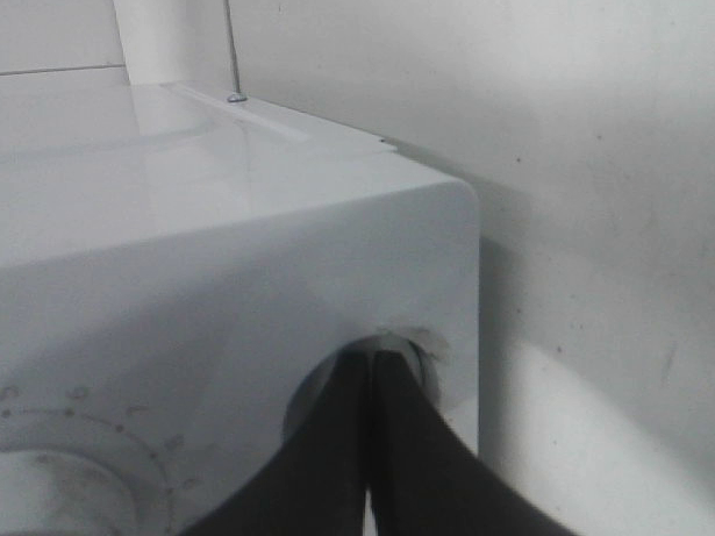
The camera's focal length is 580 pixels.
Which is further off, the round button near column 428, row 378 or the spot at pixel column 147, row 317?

The round button near column 428, row 378

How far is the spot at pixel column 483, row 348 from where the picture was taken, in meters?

0.159 meters

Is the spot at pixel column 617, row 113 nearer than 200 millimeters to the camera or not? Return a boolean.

True

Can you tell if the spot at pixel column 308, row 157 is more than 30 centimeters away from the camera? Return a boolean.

False

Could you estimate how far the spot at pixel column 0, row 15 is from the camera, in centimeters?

73.9 centimeters

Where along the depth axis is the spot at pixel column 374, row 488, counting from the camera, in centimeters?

10.3 centimeters

